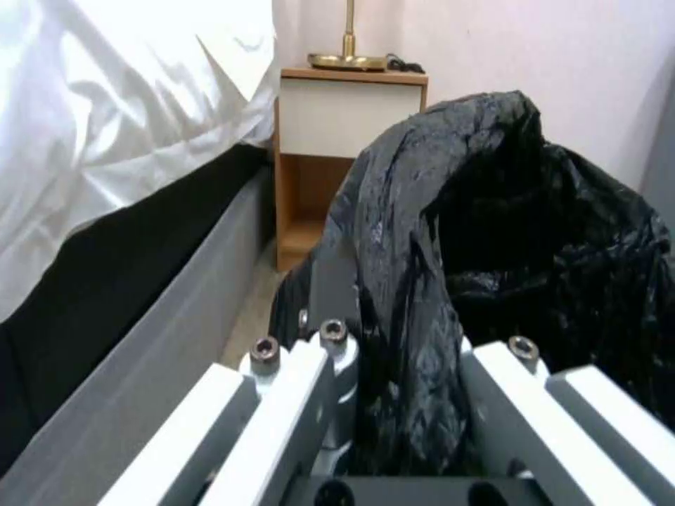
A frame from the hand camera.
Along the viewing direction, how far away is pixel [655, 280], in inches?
7.1 inches
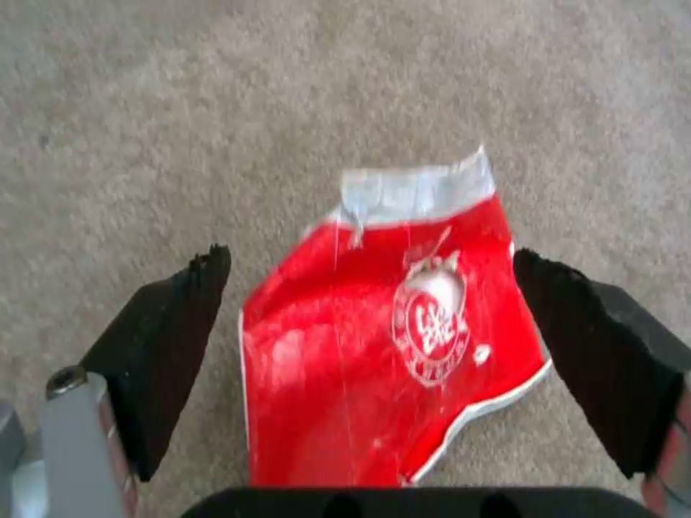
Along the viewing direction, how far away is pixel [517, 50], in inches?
12.2 inches
